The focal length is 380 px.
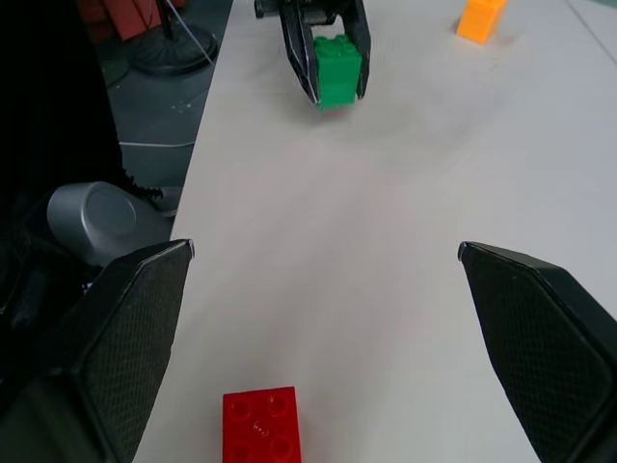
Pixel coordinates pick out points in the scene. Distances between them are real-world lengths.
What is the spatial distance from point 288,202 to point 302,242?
0.038m

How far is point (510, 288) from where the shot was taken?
7.8cm

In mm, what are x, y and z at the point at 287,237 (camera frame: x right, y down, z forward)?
(-11, 5, 254)

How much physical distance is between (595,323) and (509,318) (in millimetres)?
18

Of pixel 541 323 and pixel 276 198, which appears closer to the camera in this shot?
pixel 541 323

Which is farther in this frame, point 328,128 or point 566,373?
point 328,128

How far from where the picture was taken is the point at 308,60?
26.7 cm

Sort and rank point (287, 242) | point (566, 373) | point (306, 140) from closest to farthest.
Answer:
point (566, 373)
point (287, 242)
point (306, 140)

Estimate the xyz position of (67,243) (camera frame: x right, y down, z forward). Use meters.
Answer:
(-0.235, 0.013, 0.375)

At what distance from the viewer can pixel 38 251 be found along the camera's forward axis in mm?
322

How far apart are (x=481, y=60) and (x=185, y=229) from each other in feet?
1.151

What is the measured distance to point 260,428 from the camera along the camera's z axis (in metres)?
0.152

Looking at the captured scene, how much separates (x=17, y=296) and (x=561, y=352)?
0.351 meters

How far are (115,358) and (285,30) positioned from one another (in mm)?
276

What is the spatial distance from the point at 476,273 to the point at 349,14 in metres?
0.265

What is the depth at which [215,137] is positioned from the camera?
0.322 meters

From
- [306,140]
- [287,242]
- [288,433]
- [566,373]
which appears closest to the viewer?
[566,373]

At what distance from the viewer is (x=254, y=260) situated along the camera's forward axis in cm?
24.2

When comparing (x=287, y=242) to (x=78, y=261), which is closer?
(x=287, y=242)

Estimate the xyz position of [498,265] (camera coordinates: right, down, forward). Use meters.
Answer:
(0.043, 0.008, 0.083)

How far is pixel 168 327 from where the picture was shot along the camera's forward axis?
0.082m

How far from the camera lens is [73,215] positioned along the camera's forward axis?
37.4cm

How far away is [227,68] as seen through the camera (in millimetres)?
391
